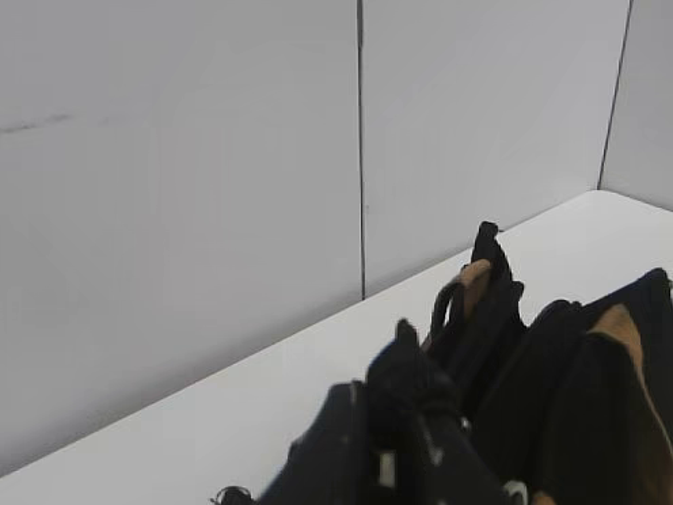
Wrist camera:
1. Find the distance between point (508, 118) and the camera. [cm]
Estimated at 69.7 centimetres.
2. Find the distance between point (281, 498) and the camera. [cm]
Estimated at 8.1 centimetres.
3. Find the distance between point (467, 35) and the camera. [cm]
Estimated at 61.3 centimetres.
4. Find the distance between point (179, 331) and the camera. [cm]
Estimated at 53.2 centimetres.
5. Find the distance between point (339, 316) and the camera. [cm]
Estimated at 61.0 centimetres.
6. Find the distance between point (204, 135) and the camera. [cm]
Estimated at 48.1 centimetres.
